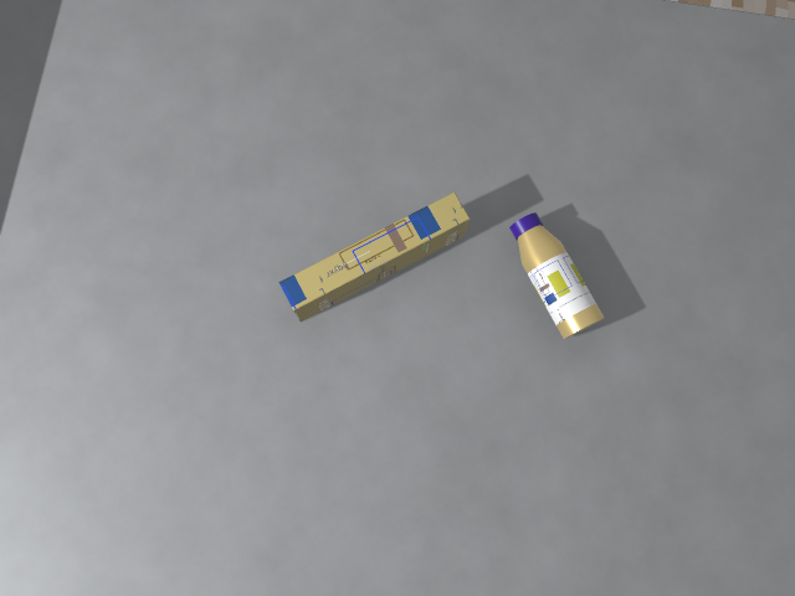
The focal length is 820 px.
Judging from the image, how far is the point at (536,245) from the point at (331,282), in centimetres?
19.7 cm

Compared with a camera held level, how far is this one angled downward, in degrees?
78°

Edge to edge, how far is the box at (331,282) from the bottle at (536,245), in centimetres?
4.2 cm

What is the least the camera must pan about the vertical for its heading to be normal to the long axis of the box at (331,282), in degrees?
28°

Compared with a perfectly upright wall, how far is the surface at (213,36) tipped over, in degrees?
90°

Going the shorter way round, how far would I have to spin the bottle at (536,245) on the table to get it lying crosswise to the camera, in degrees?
63°

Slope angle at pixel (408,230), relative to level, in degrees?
0°

